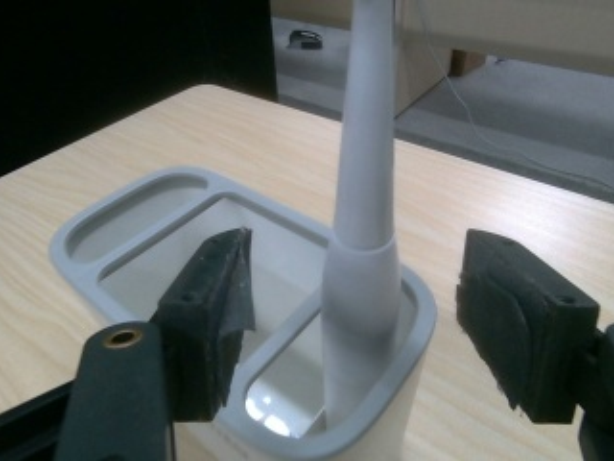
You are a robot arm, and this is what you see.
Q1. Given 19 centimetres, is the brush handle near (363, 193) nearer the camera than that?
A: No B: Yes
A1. B

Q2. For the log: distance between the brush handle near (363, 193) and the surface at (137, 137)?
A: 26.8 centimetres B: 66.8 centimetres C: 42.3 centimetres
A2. C

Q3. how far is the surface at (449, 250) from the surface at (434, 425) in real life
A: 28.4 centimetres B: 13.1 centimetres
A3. B

